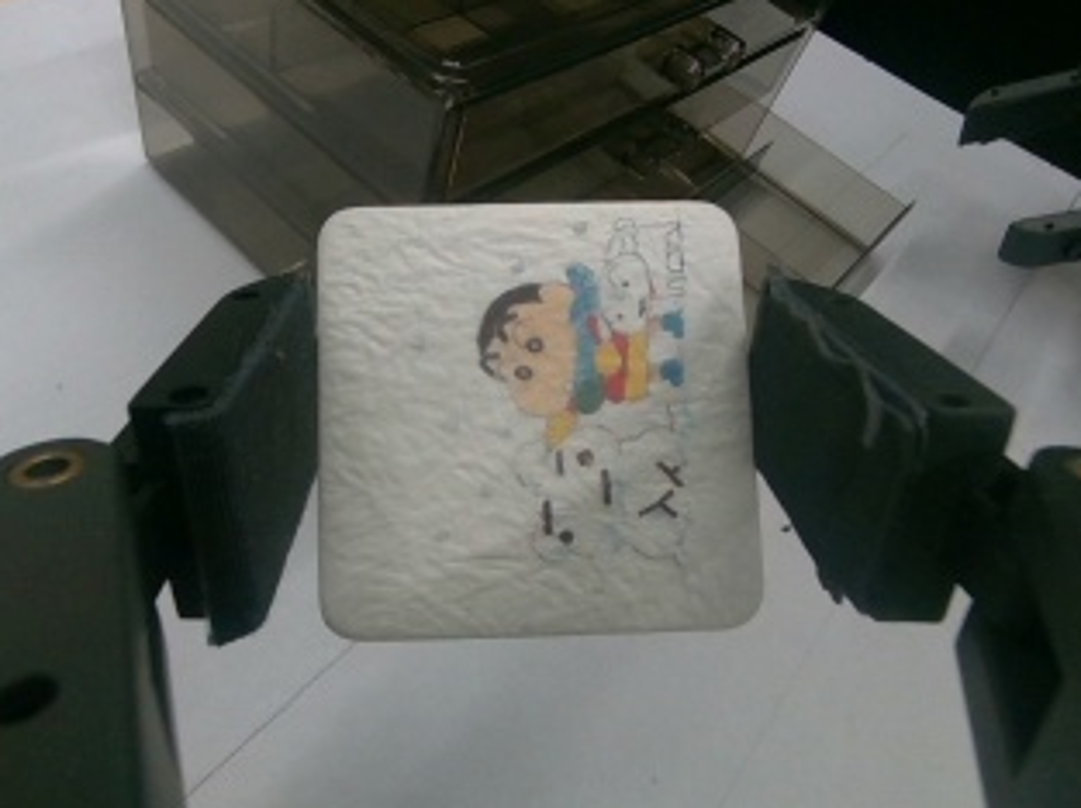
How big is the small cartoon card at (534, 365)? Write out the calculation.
Actual size ≈ 5.4 cm
Opposite edges: (530, 203), (543, 635)
Size in pixels = √((543 - 530)² + (635 - 203)²) = 432 px
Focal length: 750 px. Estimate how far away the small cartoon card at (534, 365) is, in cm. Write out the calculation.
Depth = focal length · actual size / size in pixels = 750 · 5.4 / 432 = 9.4 cm
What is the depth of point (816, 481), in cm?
8.4
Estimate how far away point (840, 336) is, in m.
0.08
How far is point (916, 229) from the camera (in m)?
0.37
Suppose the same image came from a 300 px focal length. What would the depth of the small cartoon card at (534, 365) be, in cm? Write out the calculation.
Depth = focal length · actual size / size in pixels = 300 · 5.4 / 432 = 3.8 cm
